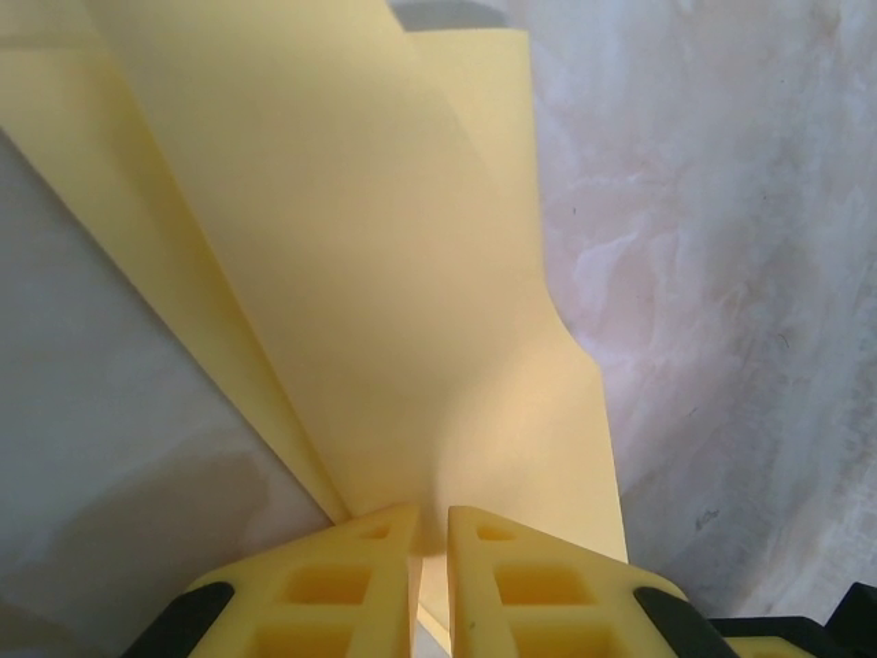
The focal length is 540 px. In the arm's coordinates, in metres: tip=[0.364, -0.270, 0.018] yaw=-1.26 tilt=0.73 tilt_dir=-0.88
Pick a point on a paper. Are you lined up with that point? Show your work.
Paper: pixel (351, 165)
Going straight down, the gripper lands at: (432, 528)
Offset right in the image ≈ -0.014 m
Offset up in the image ≈ 0.060 m
Image right, in the arm's axes = (cos(yaw), sin(yaw)) = (cos(-1.26), sin(-1.26)) = (0.306, -0.952)
Image up, in the arm's axes = (-sin(yaw), cos(yaw)) = (0.952, 0.306)
Move = offset right × image right + offset up × image up = -0.014 × (0.306, -0.952) + 0.060 × (0.952, 0.306) = (0.053, 0.032) m
Goal = tip + move = (0.364, -0.270) + (0.053, 0.032) = (0.417, -0.238) m
Length of the move = √(0.053² + 0.032²) = 0.062 m
Lined up (within 0.02 m)? 0.062 ≥ 0.02, so no
